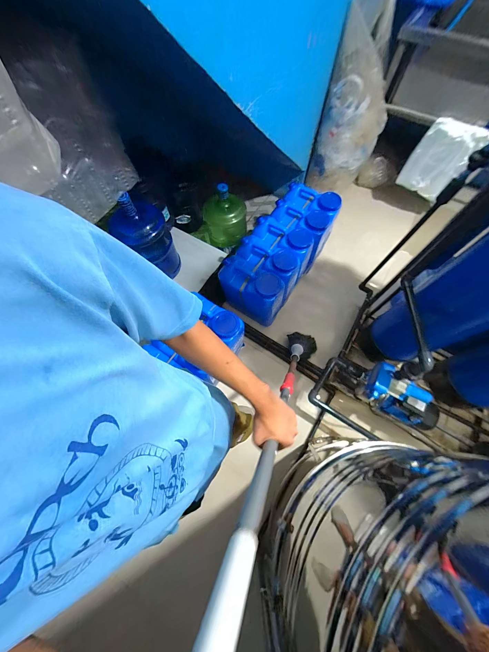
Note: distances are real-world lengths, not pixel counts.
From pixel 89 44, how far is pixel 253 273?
829 millimetres

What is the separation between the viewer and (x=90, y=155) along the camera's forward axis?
0.812 m

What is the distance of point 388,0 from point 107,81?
1.427 metres

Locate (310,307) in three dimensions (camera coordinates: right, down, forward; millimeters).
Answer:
(434, -124, 1571)

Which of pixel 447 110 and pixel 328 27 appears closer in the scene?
pixel 328 27

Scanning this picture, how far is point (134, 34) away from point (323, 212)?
96.7 centimetres

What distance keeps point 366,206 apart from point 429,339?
1.358 meters

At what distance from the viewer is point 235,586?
21.6 centimetres

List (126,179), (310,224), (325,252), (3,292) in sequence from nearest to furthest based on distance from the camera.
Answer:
(3,292), (126,179), (310,224), (325,252)

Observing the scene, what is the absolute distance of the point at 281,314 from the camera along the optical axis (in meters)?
1.640

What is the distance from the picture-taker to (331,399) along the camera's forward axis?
1.309 metres

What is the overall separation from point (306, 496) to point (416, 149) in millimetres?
1889

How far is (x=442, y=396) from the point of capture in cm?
120.8

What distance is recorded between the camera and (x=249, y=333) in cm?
141.5

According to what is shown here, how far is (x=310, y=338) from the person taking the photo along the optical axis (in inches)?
53.97

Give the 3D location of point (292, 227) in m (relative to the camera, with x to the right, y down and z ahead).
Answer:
(0.254, -0.519, 1.263)

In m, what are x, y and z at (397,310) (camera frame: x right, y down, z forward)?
(0.716, -0.070, 1.115)

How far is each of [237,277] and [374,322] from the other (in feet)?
2.496

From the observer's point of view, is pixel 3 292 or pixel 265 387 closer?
pixel 3 292

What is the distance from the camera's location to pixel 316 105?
1.239 m

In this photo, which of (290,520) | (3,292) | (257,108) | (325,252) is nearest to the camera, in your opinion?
(3,292)

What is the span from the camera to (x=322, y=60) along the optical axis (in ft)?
3.516

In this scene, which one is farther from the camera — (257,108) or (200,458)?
(257,108)
